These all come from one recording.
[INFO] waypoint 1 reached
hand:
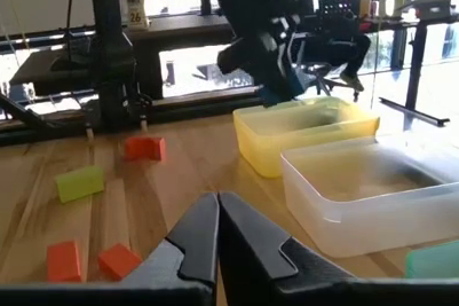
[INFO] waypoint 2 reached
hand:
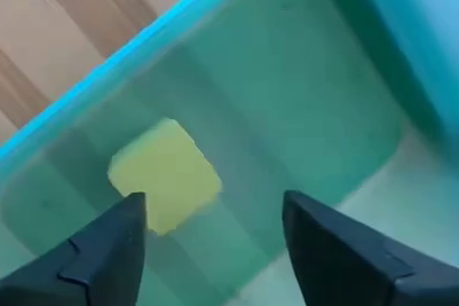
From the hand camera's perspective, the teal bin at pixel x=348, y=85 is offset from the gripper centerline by twenty-one millimetres up.
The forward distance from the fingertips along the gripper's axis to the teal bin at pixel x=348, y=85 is seventy-four millimetres.
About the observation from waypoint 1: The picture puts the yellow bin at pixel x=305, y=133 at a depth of four hundred ninety-six millimetres.
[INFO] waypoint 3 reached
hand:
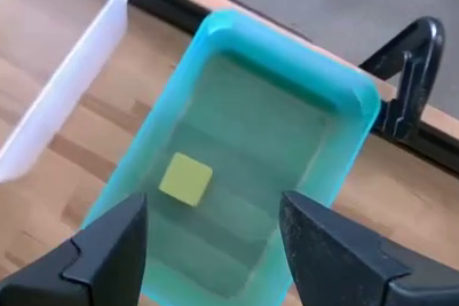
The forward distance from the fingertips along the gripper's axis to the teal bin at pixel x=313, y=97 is one hundred ninety-four millimetres.
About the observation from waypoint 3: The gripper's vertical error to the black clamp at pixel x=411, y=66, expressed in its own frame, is twelve millimetres up.
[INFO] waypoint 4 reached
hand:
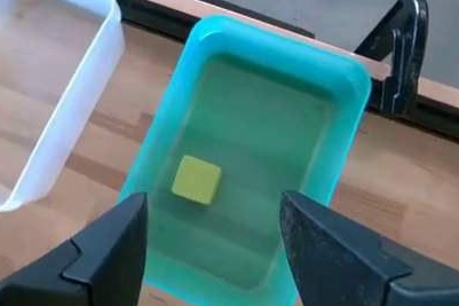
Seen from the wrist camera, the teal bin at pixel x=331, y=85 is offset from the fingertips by one hundred five millimetres to the right.
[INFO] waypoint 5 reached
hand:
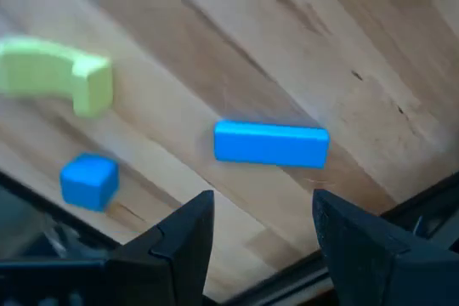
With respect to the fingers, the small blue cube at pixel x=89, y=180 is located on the left.
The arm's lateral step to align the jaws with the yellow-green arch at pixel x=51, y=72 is one hundred thirty-two millimetres to the left.
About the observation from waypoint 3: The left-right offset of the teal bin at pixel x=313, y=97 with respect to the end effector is ninety-three millimetres to the right.
